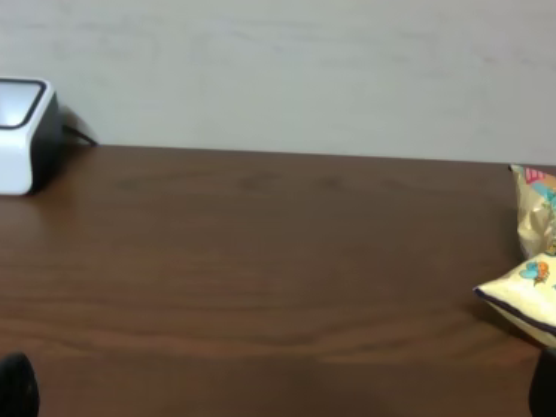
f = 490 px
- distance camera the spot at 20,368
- About 88 mm.
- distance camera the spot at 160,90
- About 584 mm.
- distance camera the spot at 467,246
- About 450 mm.
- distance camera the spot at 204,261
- About 408 mm.
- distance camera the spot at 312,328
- About 345 mm.
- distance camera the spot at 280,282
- About 389 mm.
